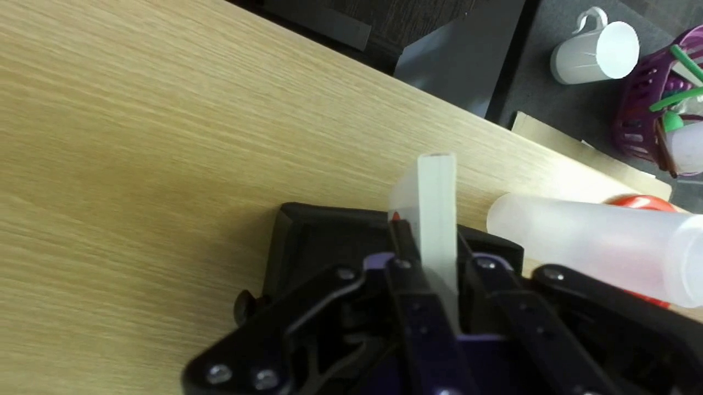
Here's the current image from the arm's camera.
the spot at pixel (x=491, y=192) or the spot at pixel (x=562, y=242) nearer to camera The spot at pixel (x=562, y=242) sits closer.
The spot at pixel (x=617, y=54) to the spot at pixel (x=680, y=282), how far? Best guess: 44.4 cm.
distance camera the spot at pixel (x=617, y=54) Approximately 54.4 cm.
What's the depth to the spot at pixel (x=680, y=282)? Depth: 21.8 cm.
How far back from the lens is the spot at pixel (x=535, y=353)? Around 8.2 cm.
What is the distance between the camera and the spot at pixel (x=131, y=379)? I'd say 27.3 cm.
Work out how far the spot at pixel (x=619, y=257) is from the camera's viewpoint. About 24.3 cm from the camera.
